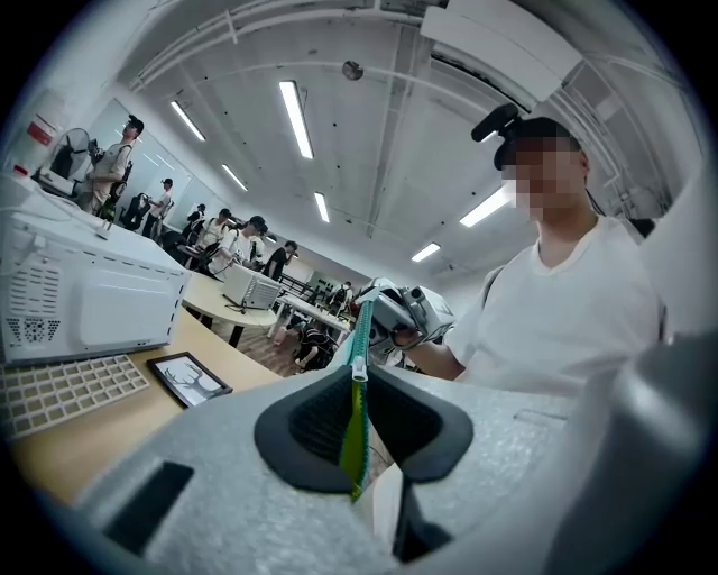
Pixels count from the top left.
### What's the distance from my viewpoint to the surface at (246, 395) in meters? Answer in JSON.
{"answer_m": 0.06}

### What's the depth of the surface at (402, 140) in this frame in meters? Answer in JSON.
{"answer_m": 2.04}

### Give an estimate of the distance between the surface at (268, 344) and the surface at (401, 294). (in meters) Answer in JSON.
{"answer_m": 2.93}

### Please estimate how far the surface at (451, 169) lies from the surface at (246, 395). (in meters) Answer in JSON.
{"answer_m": 3.09}

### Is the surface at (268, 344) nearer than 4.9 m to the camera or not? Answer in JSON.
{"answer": true}

